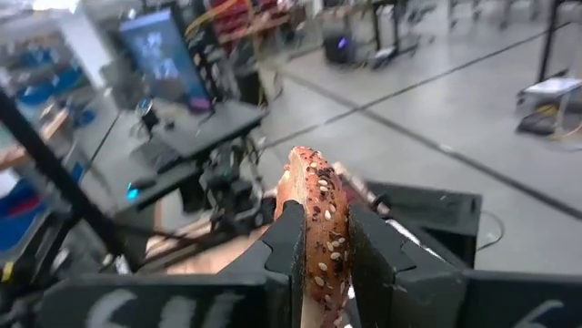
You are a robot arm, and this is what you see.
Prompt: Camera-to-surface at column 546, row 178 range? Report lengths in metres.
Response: 2.0

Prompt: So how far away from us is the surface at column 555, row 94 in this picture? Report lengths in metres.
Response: 2.4

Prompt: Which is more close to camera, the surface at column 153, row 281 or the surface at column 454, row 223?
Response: surface at column 153, row 281

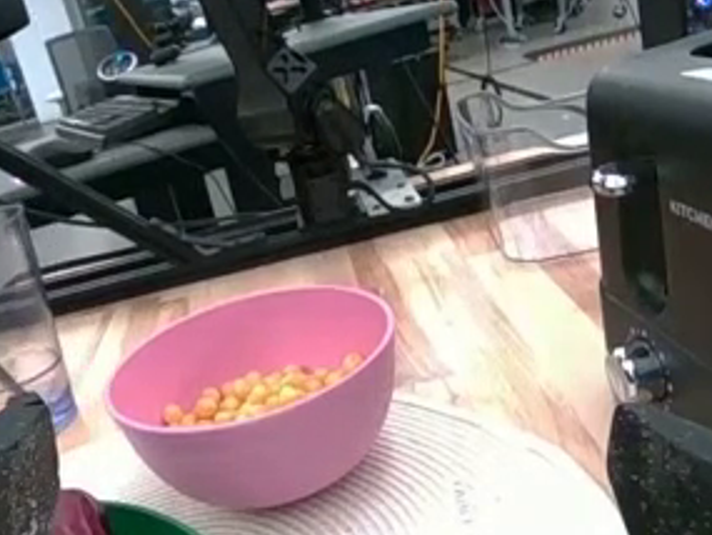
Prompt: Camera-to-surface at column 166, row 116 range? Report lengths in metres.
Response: 1.4

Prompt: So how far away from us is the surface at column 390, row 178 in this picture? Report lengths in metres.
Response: 0.9

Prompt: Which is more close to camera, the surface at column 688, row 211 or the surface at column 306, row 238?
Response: surface at column 688, row 211

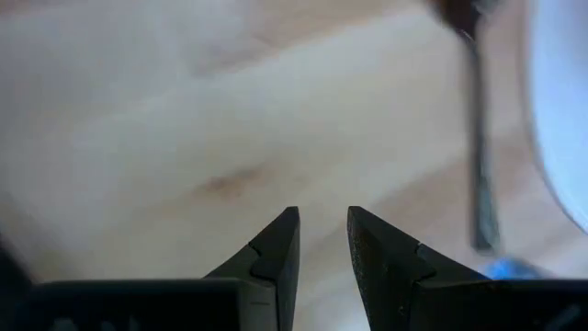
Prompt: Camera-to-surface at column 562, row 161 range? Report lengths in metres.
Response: 0.2

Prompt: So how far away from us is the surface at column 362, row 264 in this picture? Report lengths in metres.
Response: 0.1

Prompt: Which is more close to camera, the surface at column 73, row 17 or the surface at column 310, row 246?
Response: surface at column 73, row 17

